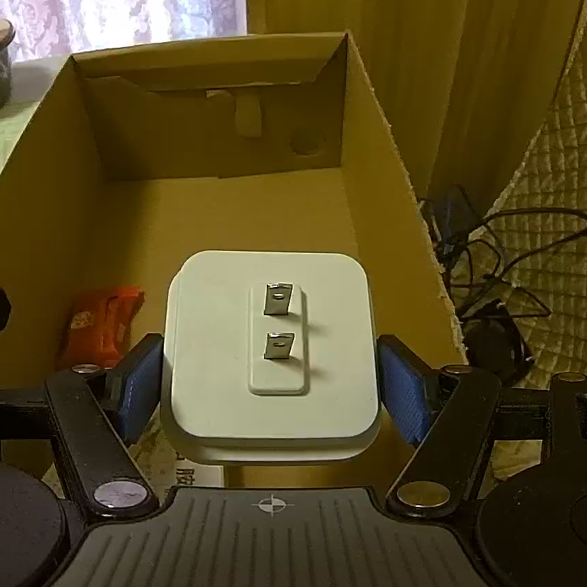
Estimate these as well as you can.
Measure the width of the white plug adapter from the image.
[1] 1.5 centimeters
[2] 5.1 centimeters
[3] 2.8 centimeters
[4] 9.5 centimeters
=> [2]
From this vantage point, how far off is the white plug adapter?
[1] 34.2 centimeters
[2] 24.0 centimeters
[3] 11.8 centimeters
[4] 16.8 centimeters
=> [3]
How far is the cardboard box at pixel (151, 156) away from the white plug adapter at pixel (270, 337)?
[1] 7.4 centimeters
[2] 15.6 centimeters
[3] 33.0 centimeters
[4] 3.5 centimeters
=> [3]
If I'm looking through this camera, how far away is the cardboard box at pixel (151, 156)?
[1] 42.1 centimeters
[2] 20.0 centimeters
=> [1]
